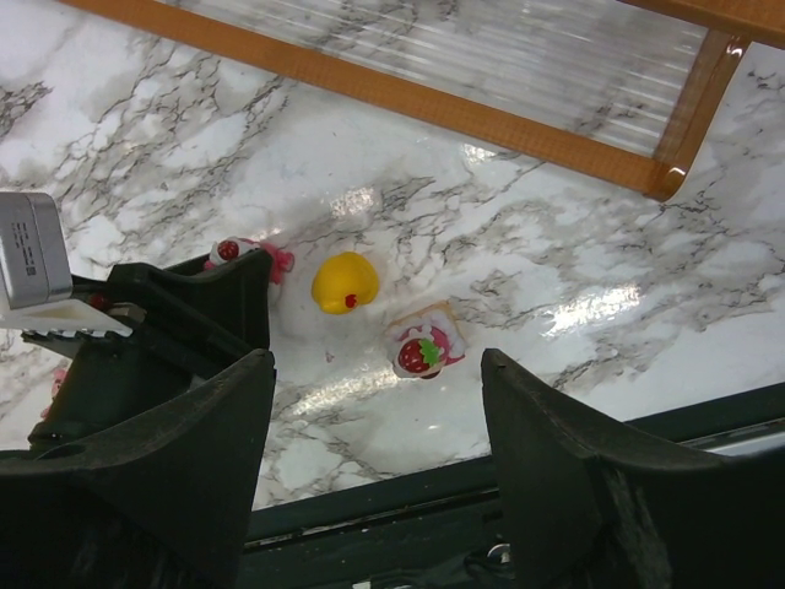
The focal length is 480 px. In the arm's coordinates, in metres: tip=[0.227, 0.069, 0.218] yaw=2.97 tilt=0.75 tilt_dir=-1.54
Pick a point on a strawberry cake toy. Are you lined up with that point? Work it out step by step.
Strawberry cake toy: pixel (426, 342)
Where the gripper would land if lowered straight down: (438, 285)
Error right in the picture ≈ -0.001 m
Error up in the picture ≈ -0.028 m
Picture right, in the arm's axes = (cos(yaw), sin(yaw)) = (cos(2.97), sin(2.97)) = (-0.985, 0.171)
Picture up, in the arm's axes = (-sin(yaw), cos(yaw)) = (-0.171, -0.985)
Move = error right × picture right + error up × picture up = -0.001 × (-0.985, 0.171) + (-0.028) × (-0.171, -0.985) = (0.006, 0.027) m
Target = tip + move = (0.227, 0.069) + (0.006, 0.027) = (0.233, 0.096) m
Distance to move = √(0.006² + 0.027²) = 0.028 m
Lined up (within 0.02 m)? 0.028 ≥ 0.02, so no
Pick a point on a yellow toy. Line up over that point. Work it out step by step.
Yellow toy: pixel (347, 279)
Where the gripper would land if lowered straight down: (438, 285)
Error right in the picture ≈ -0.053 m
Error up in the picture ≈ 0.009 m
Picture right, in the arm's axes = (cos(yaw), sin(yaw)) = (cos(2.97), sin(2.97)) = (-0.985, 0.171)
Picture up, in the arm's axes = (-sin(yaw), cos(yaw)) = (-0.171, -0.985)
Move = error right × picture right + error up × picture up = -0.053 × (-0.985, 0.171) + 0.009 × (-0.171, -0.985) = (0.051, -0.018) m
Target = tip + move = (0.227, 0.069) + (0.051, -0.018) = (0.278, 0.051) m
Distance to move = √(0.051² + (-0.018)²) = 0.054 m
Lined up before moving (within 0.02 m)? 0.054 ≥ 0.02, so no
